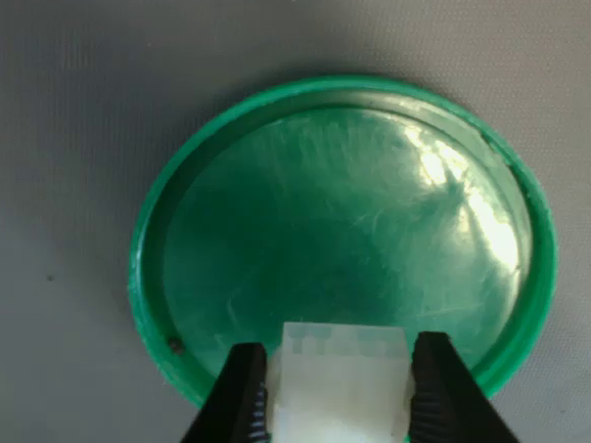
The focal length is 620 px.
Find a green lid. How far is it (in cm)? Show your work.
Location: (336, 200)
Edges: (132, 244), (554, 231)
Size in the image = sqrt((554 - 132)**2 + (244 - 231)**2) = 422 px
Physical size ~ 9.4 cm
Depth = focal length * physical size / size in the image = 620 * 9.4 / 422 = 13.8 cm
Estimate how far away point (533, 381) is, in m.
0.159
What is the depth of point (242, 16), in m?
0.127
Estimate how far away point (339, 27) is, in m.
0.127
